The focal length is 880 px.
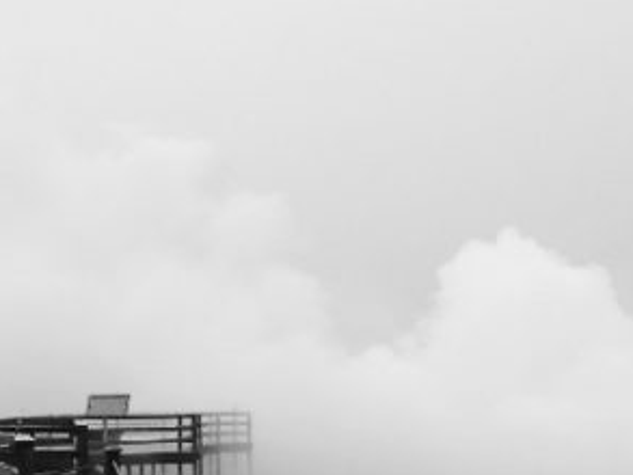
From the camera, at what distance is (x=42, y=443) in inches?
557

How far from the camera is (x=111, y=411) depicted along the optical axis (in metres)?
25.7

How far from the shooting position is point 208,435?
105 feet

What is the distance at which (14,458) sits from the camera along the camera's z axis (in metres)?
10.8

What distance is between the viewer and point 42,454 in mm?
13337
